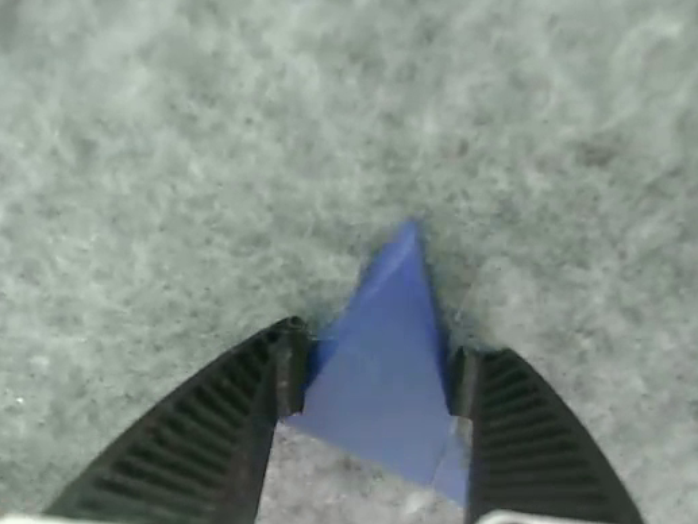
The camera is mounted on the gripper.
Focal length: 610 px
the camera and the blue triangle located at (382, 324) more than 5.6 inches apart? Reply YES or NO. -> NO
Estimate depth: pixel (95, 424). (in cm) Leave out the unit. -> 12.9
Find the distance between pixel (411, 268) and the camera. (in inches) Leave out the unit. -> 4.2
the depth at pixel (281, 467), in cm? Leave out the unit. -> 13.4
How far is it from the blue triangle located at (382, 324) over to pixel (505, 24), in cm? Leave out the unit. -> 5.4
